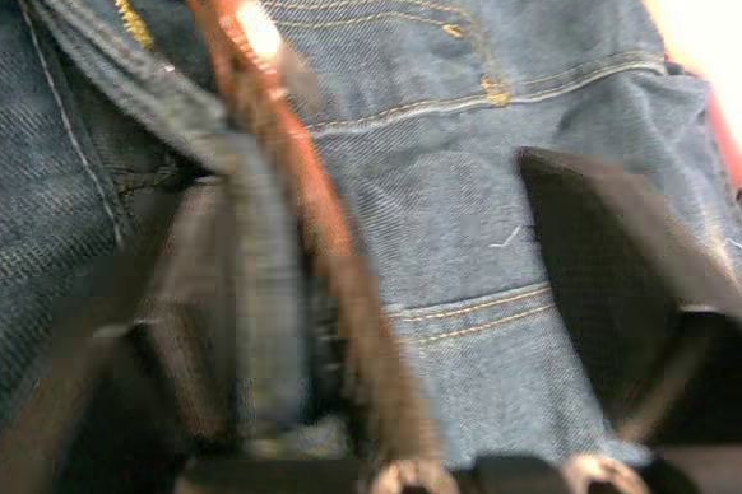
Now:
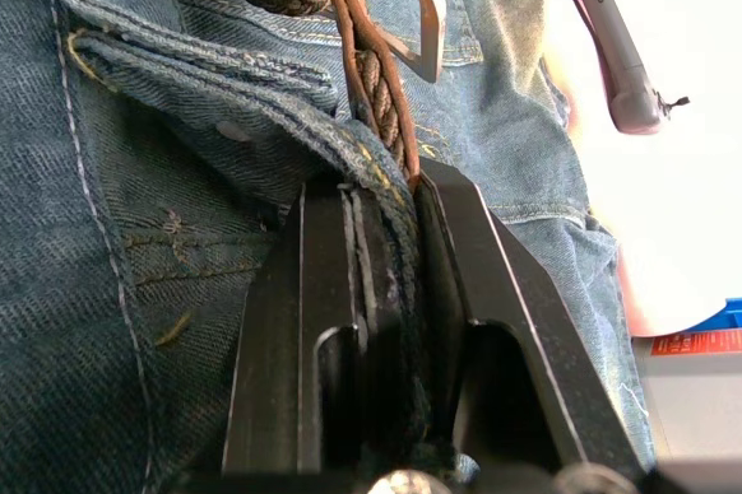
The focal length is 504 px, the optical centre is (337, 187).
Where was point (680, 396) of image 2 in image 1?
out of view
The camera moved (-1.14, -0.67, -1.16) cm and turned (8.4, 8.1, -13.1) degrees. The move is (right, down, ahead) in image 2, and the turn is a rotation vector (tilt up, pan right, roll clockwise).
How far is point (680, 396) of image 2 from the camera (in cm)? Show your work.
Match in image 1: out of view, so can't triangulate
Estimated depth ≈ 38.7 cm
